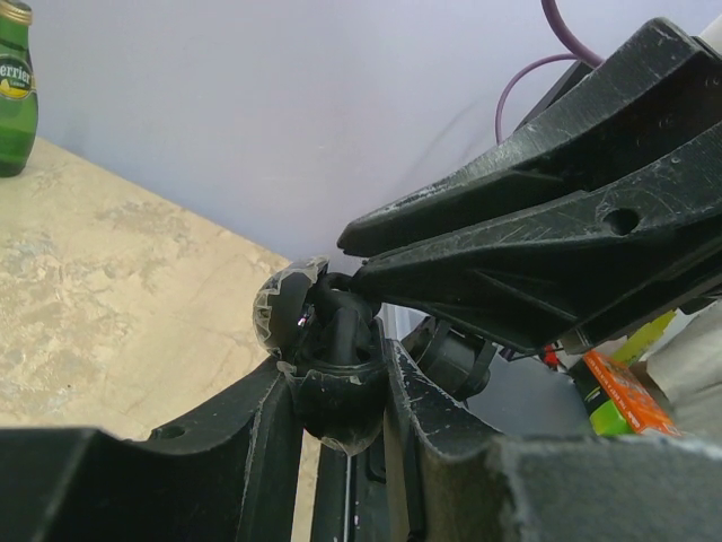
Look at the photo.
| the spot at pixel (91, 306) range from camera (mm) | 428 |
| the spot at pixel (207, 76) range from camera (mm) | 613 |
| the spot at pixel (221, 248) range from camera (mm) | 624 |
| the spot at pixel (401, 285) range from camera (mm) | 138 |
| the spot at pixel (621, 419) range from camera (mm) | 716 |
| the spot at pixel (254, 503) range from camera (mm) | 70 |
